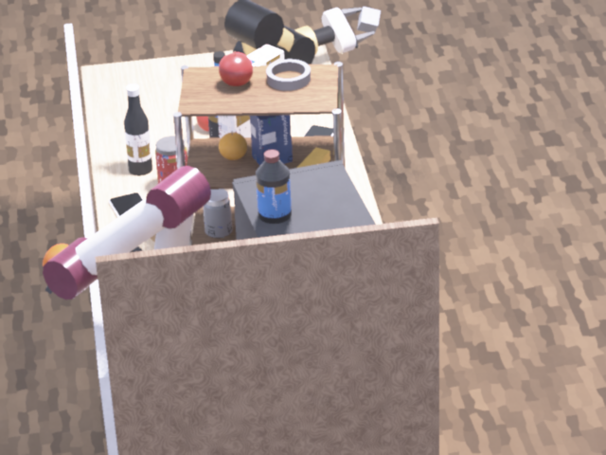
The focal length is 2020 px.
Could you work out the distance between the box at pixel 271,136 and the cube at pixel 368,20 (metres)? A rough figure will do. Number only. 0.9
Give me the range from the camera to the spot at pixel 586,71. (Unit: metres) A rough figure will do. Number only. 6.5
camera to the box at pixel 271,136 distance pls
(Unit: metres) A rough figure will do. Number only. 4.5
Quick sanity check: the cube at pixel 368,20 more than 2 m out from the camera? yes
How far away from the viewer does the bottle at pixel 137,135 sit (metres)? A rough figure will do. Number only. 4.8
